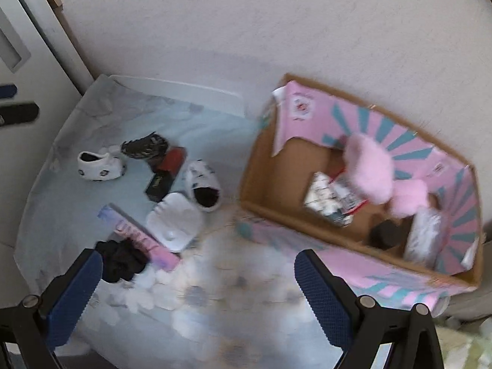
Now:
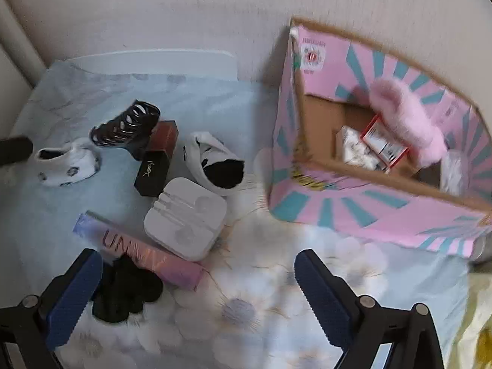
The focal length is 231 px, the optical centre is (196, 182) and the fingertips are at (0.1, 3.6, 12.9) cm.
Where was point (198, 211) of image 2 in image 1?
[182, 219]
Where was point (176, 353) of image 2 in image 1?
[148, 314]
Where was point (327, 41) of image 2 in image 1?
[316, 95]
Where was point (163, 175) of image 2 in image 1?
[167, 187]
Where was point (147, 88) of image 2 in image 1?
[172, 113]
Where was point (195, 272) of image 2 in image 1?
[173, 260]
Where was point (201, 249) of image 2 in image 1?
[179, 246]
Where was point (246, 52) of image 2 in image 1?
[251, 95]
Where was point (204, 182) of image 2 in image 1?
[192, 199]
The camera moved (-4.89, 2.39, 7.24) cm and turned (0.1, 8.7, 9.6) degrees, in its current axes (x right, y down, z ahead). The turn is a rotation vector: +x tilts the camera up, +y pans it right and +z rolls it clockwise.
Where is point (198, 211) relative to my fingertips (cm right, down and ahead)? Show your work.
Same point in image 1: (182, 219)
Lens distortion: small
Without the rotation = (182, 219) rotated by (-0.1, -8.7, -9.6) degrees = (153, 225)
Disparity in x = 153 - 198 = -45 px
Pixels from centre = 153 - 196 = -43 px
Depth = (focal length · move right - pixels from centre · move ahead) / disparity = (231 · (-4.89) - (-43) · 7.24) / (-45) = (-1129.59 - (-311.32)) / (-45) = -818.27 / (-45) = 18.2 cm
Right of the camera = (x - centre x) · depth / focal length = (198 - 196) · 18.2 / 231 = 0.2 cm
Down from the camera = (y - centre y) · depth / focal length = (211 - 182) · 18.2 / 231 = 2.3 cm
Offset = (right, down, depth) - fingertips = (0.2, 2.3, 18.2) - (0.1, 3.6, 12.9) = (0.1, -1.3, 5.3) cm
Between the fingers? no
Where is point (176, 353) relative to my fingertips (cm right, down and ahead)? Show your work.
Same point in image 1: (148, 314)
Lens distortion: large, but it has little effect on this depth
Without the rotation = (148, 314) rotated by (-0.1, -8.7, -9.6) degrees = (134, 329)
Disparity in x = 134 - 176 = -42 px
Pixels from centre = 134 - 196 = -62 px
Depth = (focal length · move right - pixels from centre · move ahead) / disparity = (231 · (-4.89) - (-62) · 7.24) / (-42) = (-1129.59 - (-448.88)) / (-42) = -680.71 / (-42) = 16.2 cm
Right of the camera ≈ -1.7 cm
Down from the camera ≈ 15.0 cm
Offset = (right, down, depth) - fingertips = (-1.7, 15.0, 16.2) - (0.1, 3.6, 12.9) = (-1.8, 11.4, 3.3) cm
Between the fingers? no
